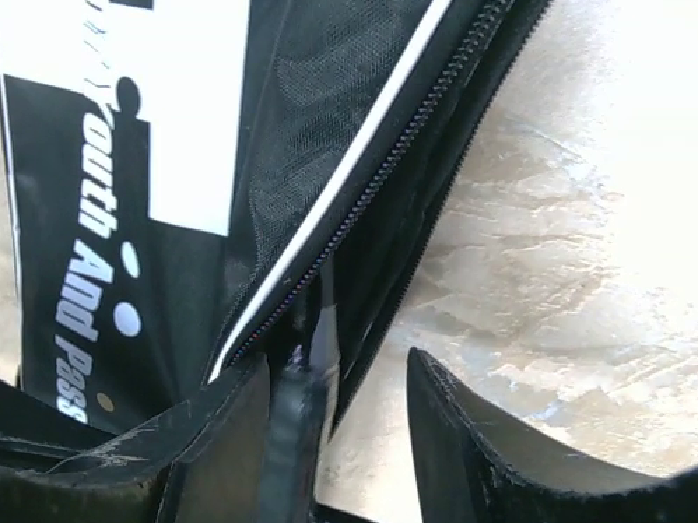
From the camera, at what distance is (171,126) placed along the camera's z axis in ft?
0.50

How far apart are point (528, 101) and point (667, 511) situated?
0.14 m

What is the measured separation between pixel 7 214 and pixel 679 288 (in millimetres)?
257

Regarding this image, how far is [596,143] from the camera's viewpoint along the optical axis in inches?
6.19

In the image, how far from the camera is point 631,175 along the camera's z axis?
0.16 meters

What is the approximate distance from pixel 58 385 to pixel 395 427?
0.13 metres

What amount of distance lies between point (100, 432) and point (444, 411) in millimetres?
119

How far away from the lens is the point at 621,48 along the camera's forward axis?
14.8cm

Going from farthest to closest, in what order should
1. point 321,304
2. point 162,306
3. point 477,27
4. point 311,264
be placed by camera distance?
point 162,306, point 321,304, point 311,264, point 477,27

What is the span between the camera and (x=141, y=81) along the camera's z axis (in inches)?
6.01

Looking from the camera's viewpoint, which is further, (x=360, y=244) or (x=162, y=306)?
(x=162, y=306)

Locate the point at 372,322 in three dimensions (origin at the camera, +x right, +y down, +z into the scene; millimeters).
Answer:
(8, 21, 188)

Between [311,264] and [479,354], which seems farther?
[479,354]

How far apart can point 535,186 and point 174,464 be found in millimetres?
133

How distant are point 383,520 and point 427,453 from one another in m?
0.14

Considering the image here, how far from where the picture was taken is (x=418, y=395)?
12.3cm

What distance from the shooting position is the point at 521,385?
0.19 m

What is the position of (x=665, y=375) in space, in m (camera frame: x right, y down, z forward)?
(0.100, 0.036, 0.173)

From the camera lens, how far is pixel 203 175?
0.15 m

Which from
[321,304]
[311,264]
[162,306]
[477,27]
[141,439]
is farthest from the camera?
[162,306]

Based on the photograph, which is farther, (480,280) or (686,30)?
(480,280)

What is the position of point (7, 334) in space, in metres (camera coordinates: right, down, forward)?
(-0.167, 0.036, 0.262)

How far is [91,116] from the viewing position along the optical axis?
0.16 meters
